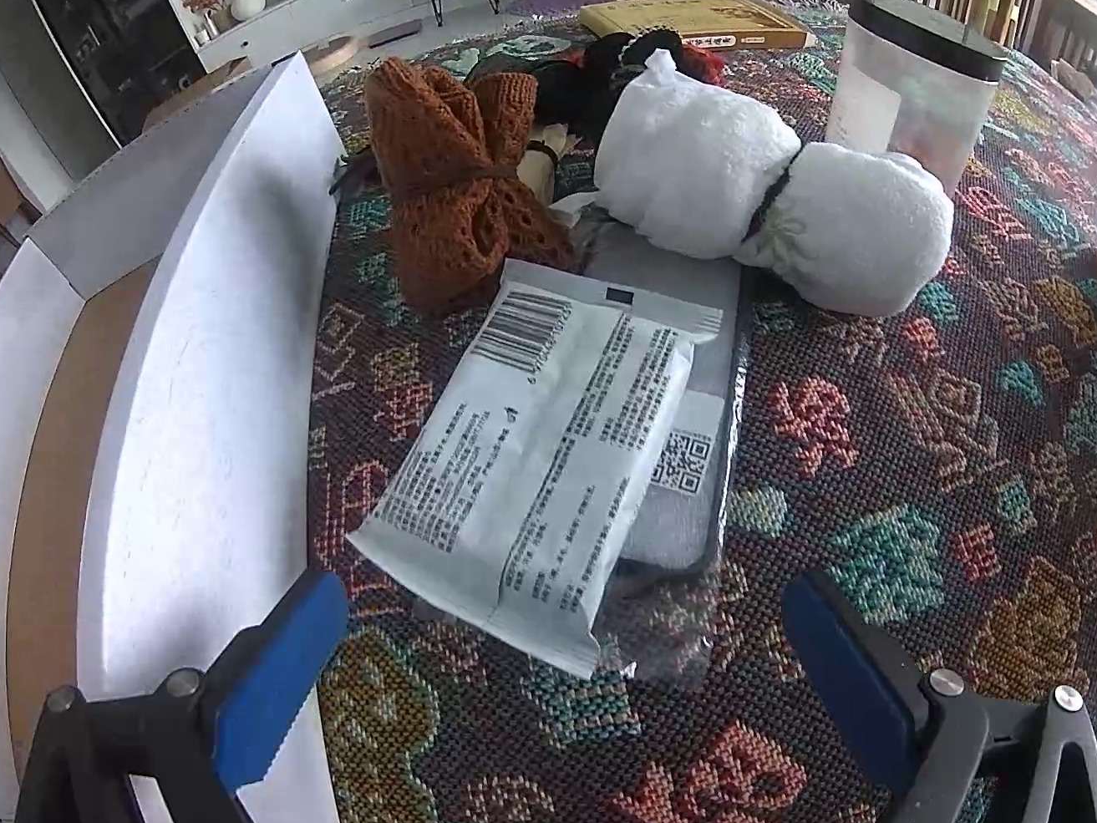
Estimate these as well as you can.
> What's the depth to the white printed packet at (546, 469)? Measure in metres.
around 0.165 metres
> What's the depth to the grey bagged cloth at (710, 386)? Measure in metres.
around 0.200 metres
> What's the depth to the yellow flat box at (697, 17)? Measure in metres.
around 0.362 metres
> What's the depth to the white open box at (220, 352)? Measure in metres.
around 0.166 metres
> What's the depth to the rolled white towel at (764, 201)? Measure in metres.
around 0.188 metres
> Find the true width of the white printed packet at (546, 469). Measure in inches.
around 3.1 inches
